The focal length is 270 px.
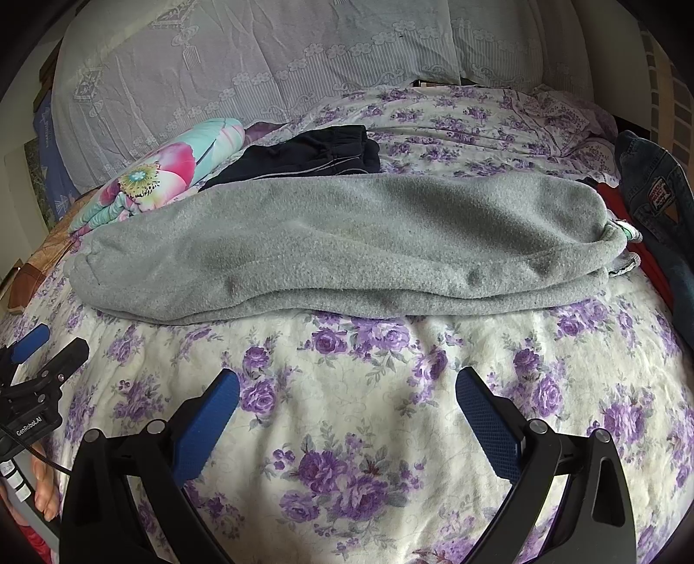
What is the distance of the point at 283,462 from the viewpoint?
0.103m

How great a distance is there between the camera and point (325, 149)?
350 mm

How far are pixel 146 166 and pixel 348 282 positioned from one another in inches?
19.88

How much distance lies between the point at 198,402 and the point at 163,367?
115mm

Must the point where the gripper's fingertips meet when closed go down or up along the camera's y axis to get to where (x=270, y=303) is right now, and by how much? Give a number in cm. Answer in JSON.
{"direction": "up", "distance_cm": 3.2}

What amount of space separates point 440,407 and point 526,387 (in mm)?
50

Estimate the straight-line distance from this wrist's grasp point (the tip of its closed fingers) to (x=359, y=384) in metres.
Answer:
0.010

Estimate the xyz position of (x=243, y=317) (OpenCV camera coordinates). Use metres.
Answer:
(-0.075, 0.016, 0.179)

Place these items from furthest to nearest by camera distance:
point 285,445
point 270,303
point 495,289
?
1. point 270,303
2. point 495,289
3. point 285,445

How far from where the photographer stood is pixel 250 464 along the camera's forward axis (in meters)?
0.103

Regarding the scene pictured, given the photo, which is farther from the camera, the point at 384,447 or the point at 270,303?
the point at 270,303

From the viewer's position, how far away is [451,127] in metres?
0.412

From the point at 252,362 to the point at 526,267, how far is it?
179mm

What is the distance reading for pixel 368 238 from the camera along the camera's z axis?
0.661ft

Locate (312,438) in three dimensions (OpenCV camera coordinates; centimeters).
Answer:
(-1.7, 6.7, 11.3)

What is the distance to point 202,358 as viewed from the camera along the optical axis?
156mm

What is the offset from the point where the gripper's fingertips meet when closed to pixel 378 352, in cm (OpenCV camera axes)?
(1.5, -0.5, 1.6)

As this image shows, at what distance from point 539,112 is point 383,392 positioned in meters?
0.687

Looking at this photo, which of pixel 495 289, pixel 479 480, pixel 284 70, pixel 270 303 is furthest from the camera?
pixel 284 70

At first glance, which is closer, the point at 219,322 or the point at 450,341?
the point at 450,341

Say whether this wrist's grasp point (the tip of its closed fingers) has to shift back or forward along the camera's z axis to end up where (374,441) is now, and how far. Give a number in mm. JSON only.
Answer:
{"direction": "back", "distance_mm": 20}

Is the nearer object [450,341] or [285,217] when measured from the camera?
[450,341]

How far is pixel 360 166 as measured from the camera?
0.327 meters

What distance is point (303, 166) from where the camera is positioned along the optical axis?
12.96 inches

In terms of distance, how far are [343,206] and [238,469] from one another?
9.19 inches

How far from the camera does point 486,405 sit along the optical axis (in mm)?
81

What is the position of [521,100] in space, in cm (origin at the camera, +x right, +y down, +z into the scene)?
(40.6, -46.2, 40.0)
